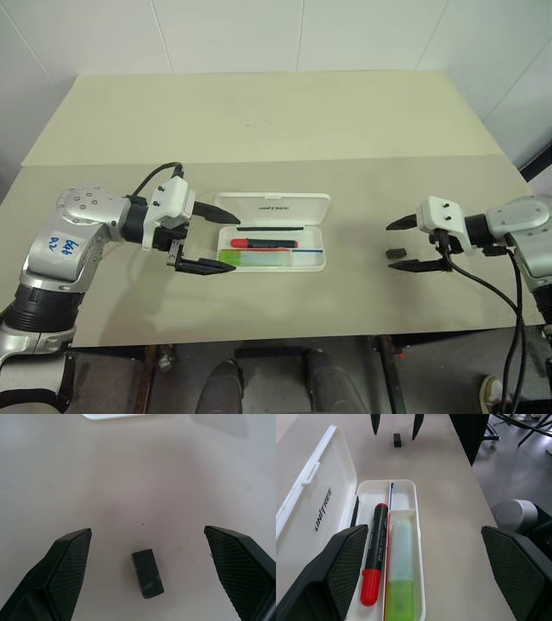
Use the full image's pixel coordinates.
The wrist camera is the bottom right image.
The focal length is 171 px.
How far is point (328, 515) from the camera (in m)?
0.165
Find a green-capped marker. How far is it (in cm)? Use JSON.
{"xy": [400, 584], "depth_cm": 16.6}
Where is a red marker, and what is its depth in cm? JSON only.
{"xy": [374, 556], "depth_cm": 18.0}
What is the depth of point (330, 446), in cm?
16.9
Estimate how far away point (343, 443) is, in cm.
20.5
